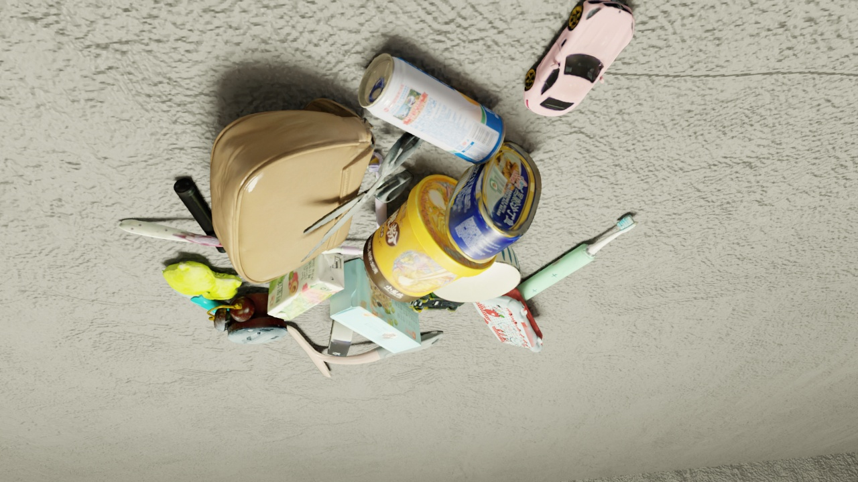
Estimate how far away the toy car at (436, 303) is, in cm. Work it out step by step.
Edges: (410, 304), (463, 303)
Actual span across the view ≈ 7.7 cm
Span in pixels = √((463 - 410)² + (304 - 303)²) = 53 px
Focal length ≈ 620 px
Distance = focal length · actual span / span in pixels = 620 · 7.7 / 53 = 90.1 cm
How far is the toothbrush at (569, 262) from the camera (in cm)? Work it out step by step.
Edges: (521, 294), (634, 220)
Actual span across the view ≈ 18.7 cm
Span in pixels = √((634 - 521)² + (294 - 220)²) = 135 px
Distance = focal length · actual span / span in pixels = 620 · 18.7 / 135 = 85.9 cm
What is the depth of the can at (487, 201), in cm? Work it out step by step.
Edges: (448, 235), (538, 169)
Actual span across the view ≈ 11.0 cm
Span in pixels = √((538 - 448)² + (235 - 169)²) = 112 px
Distance = focal length · actual span / span in pixels = 620 · 11.0 / 112 = 60.9 cm
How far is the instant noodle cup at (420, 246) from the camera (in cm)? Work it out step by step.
Edges: (455, 179), (390, 297)
Actual span across the view ≈ 15.1 cm
Span in pixels = √((455 - 390)² + (297 - 179)²) = 135 px
Distance = focal length · actual span / span in pixels = 620 · 15.1 / 135 = 69.3 cm
